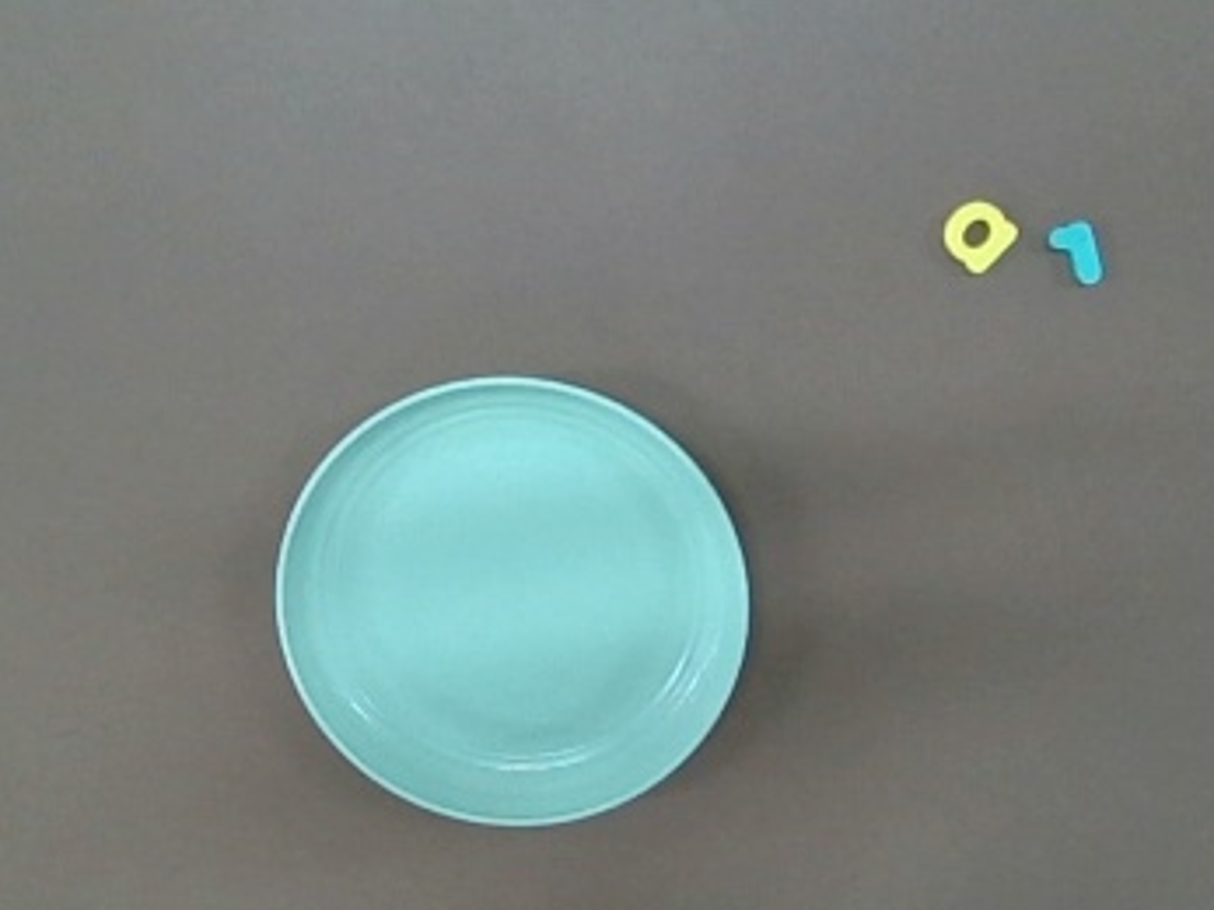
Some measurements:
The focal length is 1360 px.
Question: Could you tell me the width of the green plate, in inches? Format: JSON
Answer: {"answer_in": 7.7}

